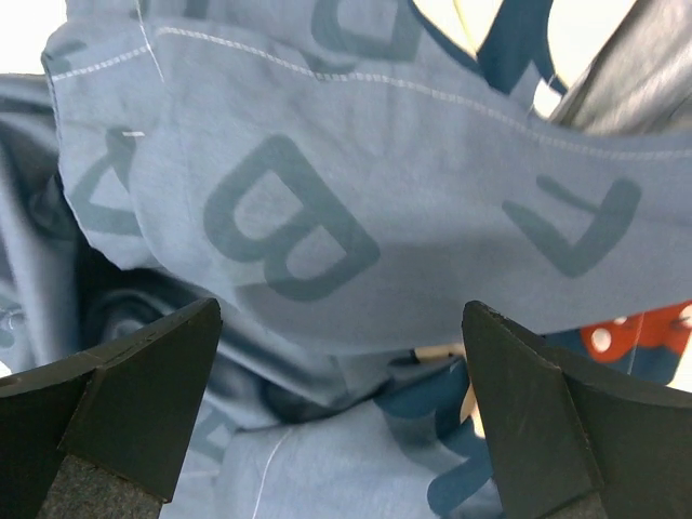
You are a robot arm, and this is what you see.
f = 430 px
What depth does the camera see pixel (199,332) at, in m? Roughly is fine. 0.13 metres
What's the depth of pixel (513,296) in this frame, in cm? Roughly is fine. 15 centimetres
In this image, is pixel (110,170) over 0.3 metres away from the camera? no
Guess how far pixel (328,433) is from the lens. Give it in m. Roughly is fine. 0.17 metres
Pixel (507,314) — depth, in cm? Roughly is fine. 16 centimetres
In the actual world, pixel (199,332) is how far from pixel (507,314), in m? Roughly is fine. 0.11 metres
